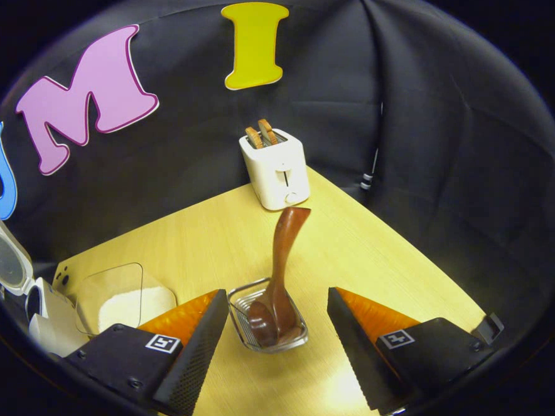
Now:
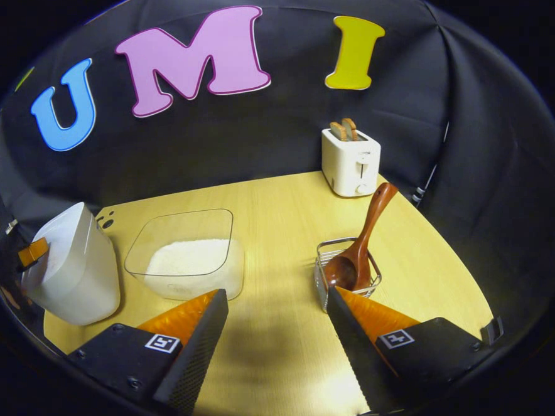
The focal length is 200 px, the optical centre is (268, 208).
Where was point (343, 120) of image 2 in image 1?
[258, 122]
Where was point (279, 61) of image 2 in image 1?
[165, 76]
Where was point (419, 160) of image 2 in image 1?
[357, 145]
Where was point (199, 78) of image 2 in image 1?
[86, 120]
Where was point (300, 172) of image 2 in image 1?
[228, 189]
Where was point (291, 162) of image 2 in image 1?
[217, 181]
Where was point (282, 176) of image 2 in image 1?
[209, 197]
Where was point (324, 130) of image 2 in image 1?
[241, 139]
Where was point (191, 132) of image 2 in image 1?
[101, 176]
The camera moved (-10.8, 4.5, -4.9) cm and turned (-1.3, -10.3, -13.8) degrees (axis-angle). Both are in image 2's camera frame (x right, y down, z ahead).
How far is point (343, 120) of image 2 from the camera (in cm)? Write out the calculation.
In image 1: (258, 122)
Lens distortion: too large to triangulate
Depth ≈ 53.0 cm
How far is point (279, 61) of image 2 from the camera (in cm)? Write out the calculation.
In image 1: (165, 76)
Lens distortion: too large to triangulate
Depth ≈ 35.8 cm
